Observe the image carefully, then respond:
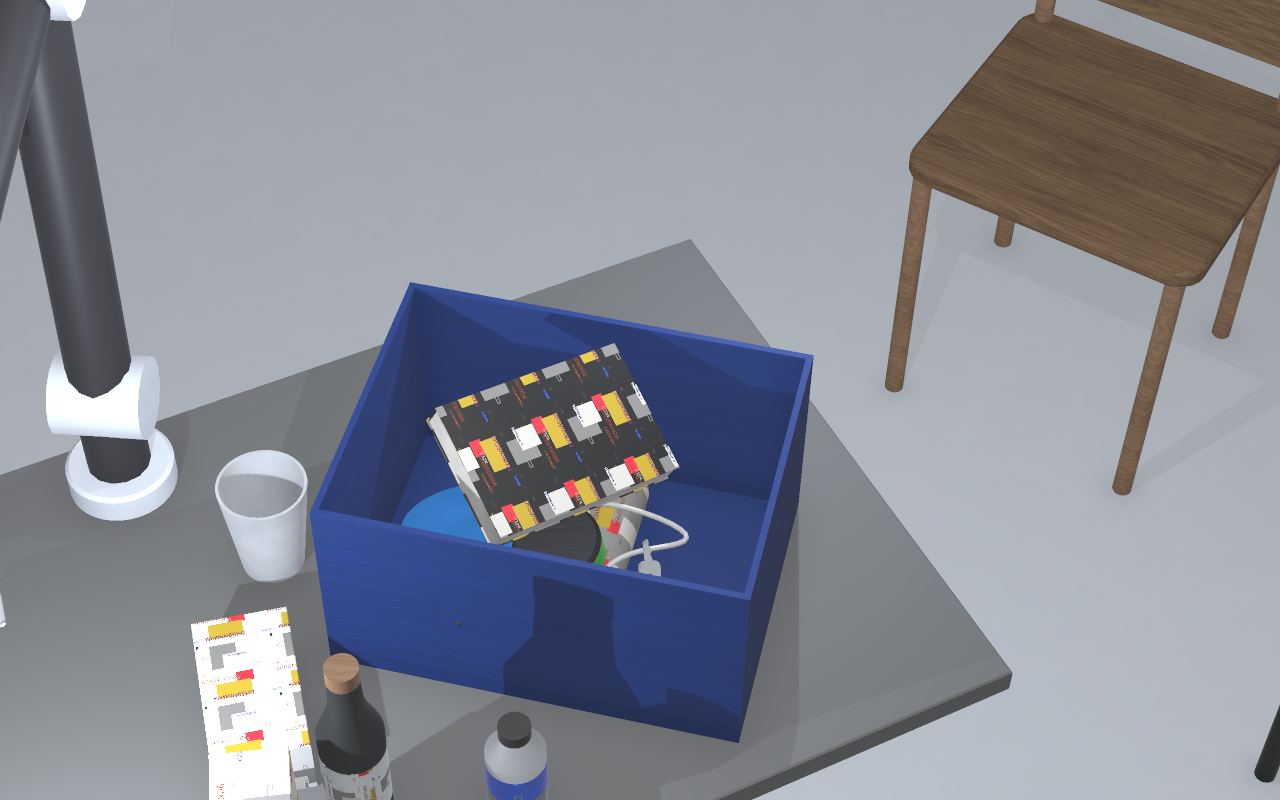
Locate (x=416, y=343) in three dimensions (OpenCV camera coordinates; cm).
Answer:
(-22.2, -5.6, 226.7)

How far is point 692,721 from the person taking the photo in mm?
2123

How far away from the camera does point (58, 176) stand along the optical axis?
2016 mm

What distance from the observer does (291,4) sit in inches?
161.86

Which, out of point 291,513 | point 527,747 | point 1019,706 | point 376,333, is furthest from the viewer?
point 376,333

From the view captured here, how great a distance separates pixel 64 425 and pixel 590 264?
1.556 meters

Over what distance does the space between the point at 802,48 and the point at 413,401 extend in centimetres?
192.8

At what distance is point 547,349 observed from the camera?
223.9 centimetres

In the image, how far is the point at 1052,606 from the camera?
3.222 m

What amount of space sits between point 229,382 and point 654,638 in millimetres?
1600

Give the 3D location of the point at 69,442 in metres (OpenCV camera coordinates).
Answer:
(-0.851, 0.063, 3.403)

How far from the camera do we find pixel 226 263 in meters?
3.663

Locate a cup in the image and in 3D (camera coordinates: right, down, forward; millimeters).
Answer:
(261, 497), at (-374, 96, 2251)

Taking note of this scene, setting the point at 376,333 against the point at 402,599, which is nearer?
the point at 402,599

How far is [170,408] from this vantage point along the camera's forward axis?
3.451 metres

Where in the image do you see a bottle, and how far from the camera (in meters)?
(351,737), 1.940 meters

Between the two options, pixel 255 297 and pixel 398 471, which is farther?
pixel 255 297

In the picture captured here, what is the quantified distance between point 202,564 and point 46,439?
1.232 meters

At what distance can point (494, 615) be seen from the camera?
207.5 centimetres
